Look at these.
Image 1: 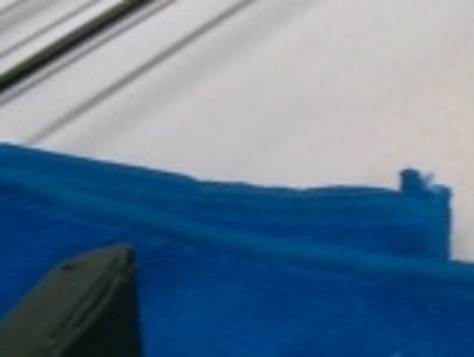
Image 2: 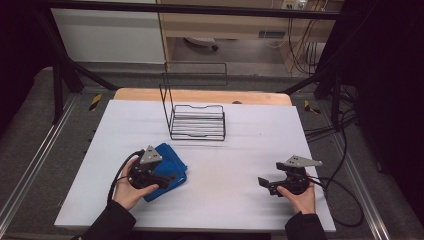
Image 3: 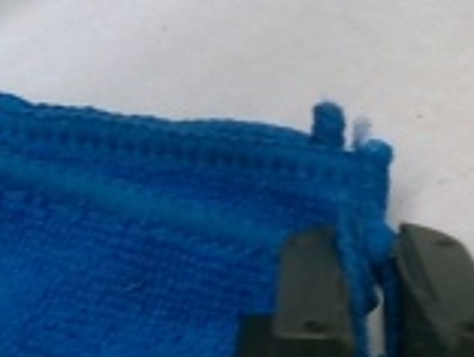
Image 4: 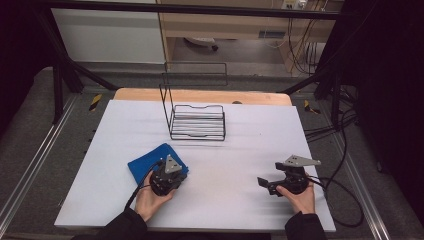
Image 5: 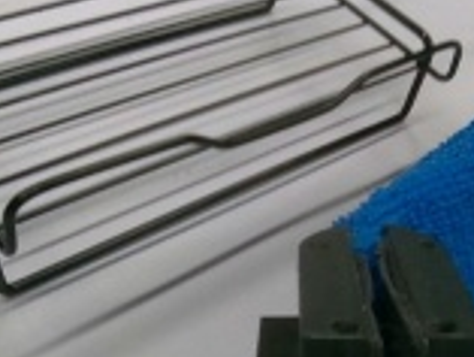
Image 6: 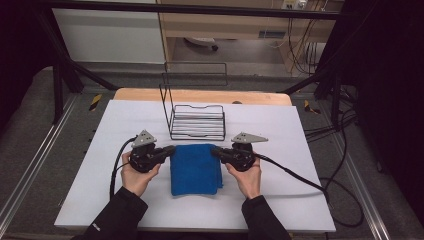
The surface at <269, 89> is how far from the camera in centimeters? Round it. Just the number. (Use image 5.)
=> 32
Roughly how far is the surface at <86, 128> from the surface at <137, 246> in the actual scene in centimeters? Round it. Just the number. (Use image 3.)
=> 3
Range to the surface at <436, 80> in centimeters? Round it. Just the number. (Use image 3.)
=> 14
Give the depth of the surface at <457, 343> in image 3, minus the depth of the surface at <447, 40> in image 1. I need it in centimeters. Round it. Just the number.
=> -15
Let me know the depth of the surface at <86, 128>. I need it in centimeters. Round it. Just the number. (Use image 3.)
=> 12
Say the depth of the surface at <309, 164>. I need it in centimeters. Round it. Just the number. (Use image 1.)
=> 19
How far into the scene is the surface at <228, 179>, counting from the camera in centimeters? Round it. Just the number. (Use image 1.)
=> 19
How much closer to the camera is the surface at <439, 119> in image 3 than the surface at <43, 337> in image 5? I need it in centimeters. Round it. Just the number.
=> 8
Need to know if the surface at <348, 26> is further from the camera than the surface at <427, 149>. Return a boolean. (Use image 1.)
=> true
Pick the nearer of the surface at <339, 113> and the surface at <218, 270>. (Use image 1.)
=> surface at <218, 270>
